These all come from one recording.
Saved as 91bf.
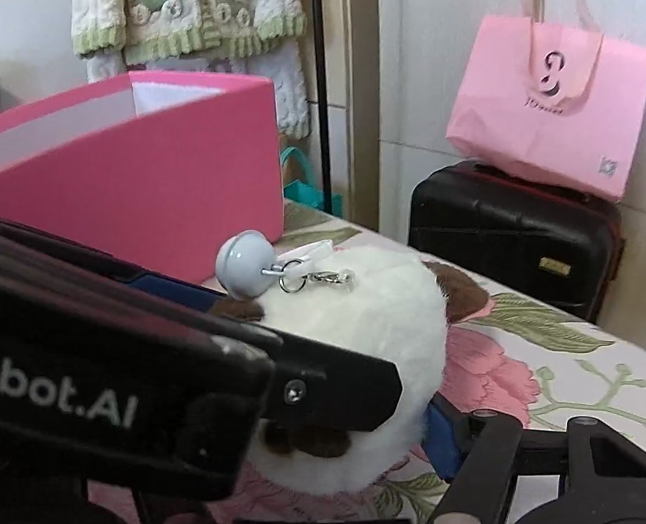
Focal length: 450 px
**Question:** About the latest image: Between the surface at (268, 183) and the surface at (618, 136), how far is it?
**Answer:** Approximately 56.3 centimetres.

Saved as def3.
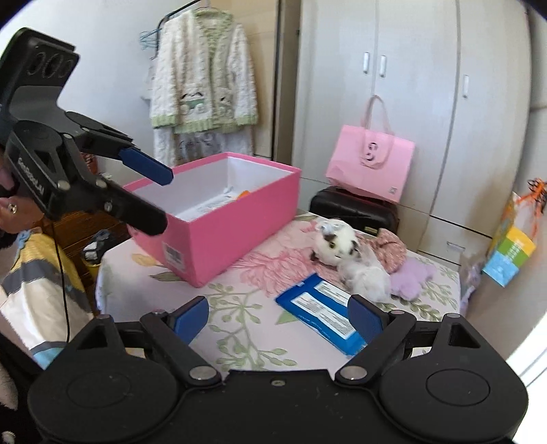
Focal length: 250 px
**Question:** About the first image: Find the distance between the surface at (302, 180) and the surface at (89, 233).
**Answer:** Approximately 111.7 centimetres.

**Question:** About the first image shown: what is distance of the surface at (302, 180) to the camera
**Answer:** Approximately 129.8 centimetres.

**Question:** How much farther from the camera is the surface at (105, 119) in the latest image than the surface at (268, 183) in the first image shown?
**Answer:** 87.7 centimetres.

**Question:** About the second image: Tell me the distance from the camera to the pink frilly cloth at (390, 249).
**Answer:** Approximately 38.7 centimetres.

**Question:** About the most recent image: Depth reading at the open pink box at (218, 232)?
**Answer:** Approximately 34.9 centimetres.

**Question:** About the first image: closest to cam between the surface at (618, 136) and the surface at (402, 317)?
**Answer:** The surface at (402, 317).

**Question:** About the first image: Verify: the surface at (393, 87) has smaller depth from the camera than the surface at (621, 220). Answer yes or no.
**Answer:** No.

